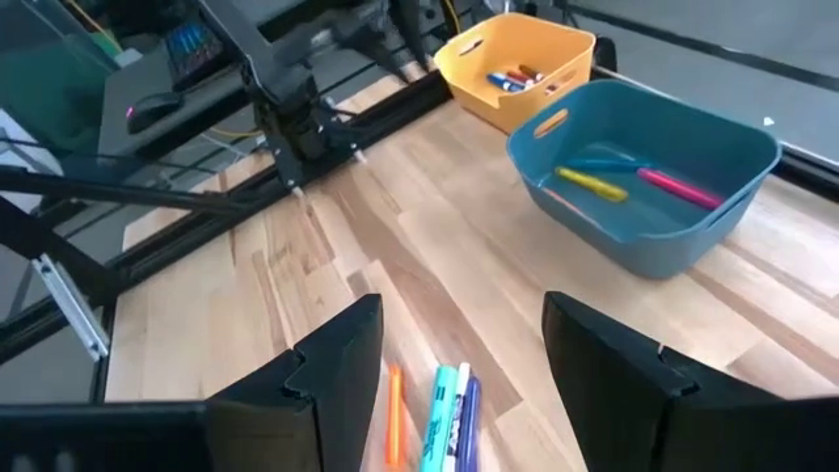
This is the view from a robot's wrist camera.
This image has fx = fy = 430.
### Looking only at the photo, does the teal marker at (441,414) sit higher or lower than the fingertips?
In the photo, the teal marker at (441,414) appears lower than the fingertips.

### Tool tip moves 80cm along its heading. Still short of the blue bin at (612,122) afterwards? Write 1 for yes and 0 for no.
0

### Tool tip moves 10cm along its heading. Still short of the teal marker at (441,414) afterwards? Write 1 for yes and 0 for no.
1

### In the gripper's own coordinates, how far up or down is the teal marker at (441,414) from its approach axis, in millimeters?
It's 198mm down.

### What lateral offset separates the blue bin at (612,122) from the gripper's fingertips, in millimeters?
Close to 197mm to the right.

